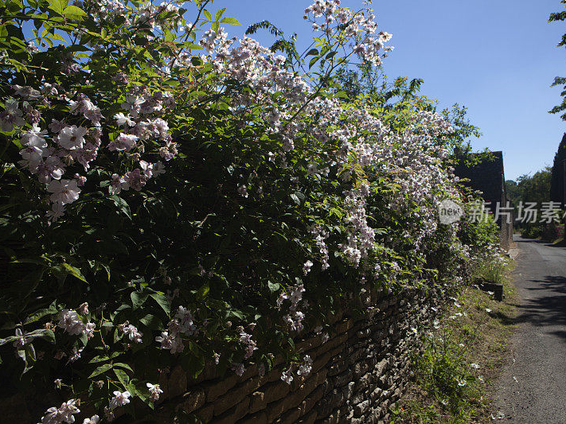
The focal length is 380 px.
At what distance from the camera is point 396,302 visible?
5.14 metres

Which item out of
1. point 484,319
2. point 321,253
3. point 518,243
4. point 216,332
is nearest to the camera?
point 216,332

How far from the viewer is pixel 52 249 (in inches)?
63.4

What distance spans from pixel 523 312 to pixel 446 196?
12.8ft

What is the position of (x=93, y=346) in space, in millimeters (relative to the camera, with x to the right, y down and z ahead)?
(-799, 569, 1619)

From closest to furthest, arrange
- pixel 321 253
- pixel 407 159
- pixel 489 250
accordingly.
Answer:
pixel 321 253, pixel 407 159, pixel 489 250

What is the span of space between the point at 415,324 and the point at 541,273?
13.4m

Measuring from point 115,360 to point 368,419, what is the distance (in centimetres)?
333

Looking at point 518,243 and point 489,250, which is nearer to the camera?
point 489,250

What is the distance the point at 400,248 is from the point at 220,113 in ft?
11.2

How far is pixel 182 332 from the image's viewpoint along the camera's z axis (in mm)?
1779

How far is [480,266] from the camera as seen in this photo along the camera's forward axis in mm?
12167

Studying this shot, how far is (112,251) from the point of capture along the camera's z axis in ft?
5.69

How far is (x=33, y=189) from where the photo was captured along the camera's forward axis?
1649mm

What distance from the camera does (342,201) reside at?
3.45 metres

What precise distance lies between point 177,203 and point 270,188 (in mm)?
892

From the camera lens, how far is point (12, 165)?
1527mm

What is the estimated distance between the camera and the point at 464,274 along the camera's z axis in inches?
397

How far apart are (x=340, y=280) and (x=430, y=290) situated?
4.23 metres

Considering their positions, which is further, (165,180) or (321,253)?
(321,253)

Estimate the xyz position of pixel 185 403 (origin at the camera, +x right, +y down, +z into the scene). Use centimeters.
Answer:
(-51, 101, 199)

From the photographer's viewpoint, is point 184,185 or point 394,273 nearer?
point 184,185

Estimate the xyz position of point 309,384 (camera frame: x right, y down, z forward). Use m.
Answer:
(0.22, 1.43, 3.10)
